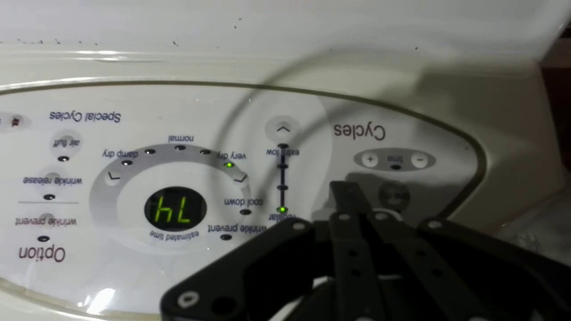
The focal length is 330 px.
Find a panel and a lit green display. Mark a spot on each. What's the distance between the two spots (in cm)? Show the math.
Panel: at (111, 276), depth ≈ 17.5 cm
Lit green display: at (175, 208), depth ≈ 18.3 cm
Gap across the image ≈ 4.7 cm
Depth gap = 18.3 − 17.5 = 0.8 cm
Distance = √(gap across the image² + depth gap²) = √(4.7² + 0.8²) = 4.8 cm
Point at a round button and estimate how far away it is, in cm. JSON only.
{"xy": [394, 196], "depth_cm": 18.8}
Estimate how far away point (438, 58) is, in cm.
21.5
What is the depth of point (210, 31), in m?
0.203
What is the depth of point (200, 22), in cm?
19.8
